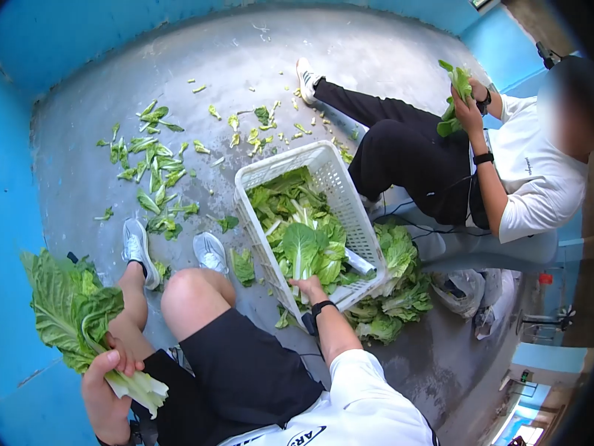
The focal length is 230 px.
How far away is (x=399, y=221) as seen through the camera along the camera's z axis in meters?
0.894

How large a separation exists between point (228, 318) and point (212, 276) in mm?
124

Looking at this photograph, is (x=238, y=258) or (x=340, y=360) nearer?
(x=340, y=360)

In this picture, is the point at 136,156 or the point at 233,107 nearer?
the point at 136,156

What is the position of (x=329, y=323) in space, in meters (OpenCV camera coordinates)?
(0.076, 0.226, 0.476)

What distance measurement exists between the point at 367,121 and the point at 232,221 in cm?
73.4

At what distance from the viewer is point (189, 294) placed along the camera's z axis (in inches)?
12.94

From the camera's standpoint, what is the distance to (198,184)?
34.02 inches

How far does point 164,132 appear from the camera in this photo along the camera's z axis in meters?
0.836

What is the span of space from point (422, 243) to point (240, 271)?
1093mm

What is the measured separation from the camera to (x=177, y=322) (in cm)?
31.0

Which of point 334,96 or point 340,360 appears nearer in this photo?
point 340,360

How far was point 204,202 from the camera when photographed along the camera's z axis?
865 mm

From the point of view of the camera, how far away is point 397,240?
0.799 m

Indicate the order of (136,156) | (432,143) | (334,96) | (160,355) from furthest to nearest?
(334,96) → (136,156) → (432,143) → (160,355)

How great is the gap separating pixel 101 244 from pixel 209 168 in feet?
1.898

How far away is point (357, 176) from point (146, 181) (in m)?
0.865

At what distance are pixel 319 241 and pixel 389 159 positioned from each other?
365mm

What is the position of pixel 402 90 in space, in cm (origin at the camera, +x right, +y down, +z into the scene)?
(79.7, -95.9, 133.6)

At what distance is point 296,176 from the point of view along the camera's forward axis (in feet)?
3.075

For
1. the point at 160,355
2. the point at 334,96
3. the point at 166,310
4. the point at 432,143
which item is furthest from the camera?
the point at 334,96

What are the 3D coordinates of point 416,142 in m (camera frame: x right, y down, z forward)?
(0.374, -0.245, 0.606)

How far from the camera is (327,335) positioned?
1.475ft
